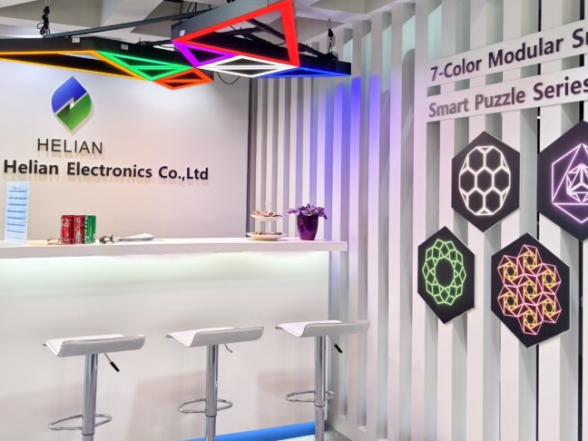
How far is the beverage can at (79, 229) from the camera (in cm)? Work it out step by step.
Endpoints: (79, 214), (79, 244)
True size ≈ 15.0 cm
Size in pixels = 244 − 214 = 30 px
Focal length ≈ 620 px
Distance = focal length × true size ÷ size in pixels = 620 × 15.0 ÷ 30 = 310.0 cm
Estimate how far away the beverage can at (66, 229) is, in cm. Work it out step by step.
Endpoints: (67, 214), (66, 244)
True size ≈ 14.8 cm
Size in pixels = √((67 − 66)² + (244 − 214)²) = 30 px
Distance = focal length × true size ÷ size in pixels = 620 × 14.8 ÷ 30 = 305.9 cm
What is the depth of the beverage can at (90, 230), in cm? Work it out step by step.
Endpoints: (90, 214), (90, 243)
True size ≈ 14.7 cm
Size in pixels = 243 − 214 = 29 px
Distance = focal length × true size ÷ size in pixels = 620 × 14.7 ÷ 29 = 314.3 cm
